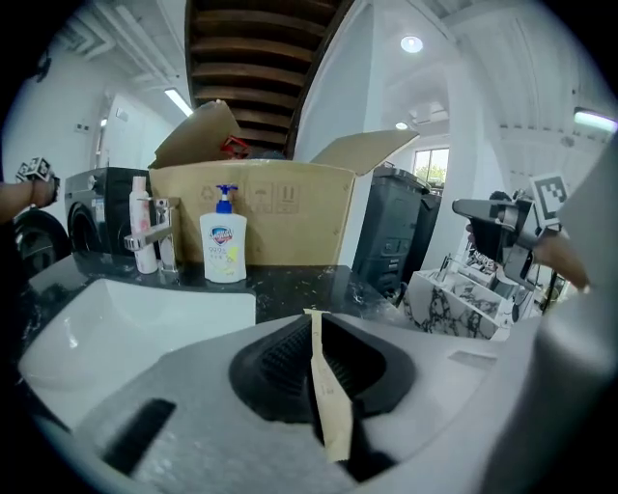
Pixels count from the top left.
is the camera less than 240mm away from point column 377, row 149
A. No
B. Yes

A. No

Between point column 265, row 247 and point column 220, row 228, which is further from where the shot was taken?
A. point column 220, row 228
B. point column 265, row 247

B. point column 265, row 247

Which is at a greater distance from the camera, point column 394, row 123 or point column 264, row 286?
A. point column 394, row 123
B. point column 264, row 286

A. point column 394, row 123

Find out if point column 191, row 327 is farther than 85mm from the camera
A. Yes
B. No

A. Yes

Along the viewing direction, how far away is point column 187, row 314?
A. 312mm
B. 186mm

B. 186mm

